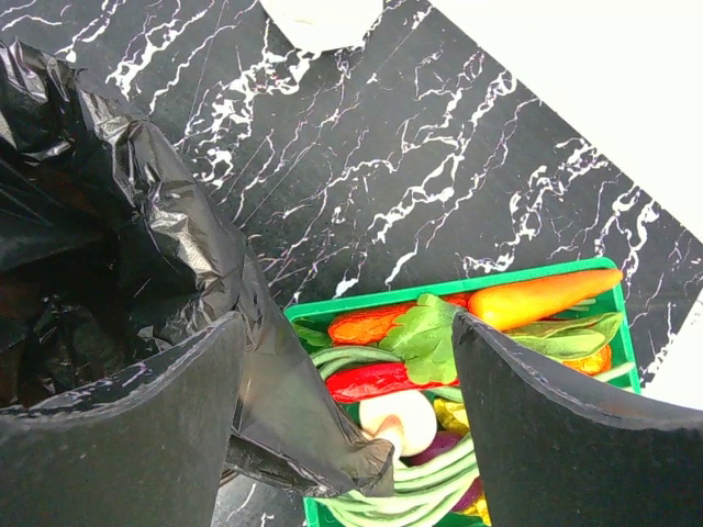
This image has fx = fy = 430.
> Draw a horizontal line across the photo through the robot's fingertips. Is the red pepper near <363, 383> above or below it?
below
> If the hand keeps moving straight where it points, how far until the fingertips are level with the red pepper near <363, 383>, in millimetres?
about 99 mm
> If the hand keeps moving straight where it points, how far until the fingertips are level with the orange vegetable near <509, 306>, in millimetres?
about 163 mm
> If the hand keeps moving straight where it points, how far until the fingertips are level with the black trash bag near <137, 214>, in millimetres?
about 59 mm
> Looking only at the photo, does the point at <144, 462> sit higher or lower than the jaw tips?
lower
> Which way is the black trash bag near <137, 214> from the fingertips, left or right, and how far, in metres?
0.094 m to the left
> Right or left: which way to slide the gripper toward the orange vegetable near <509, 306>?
right
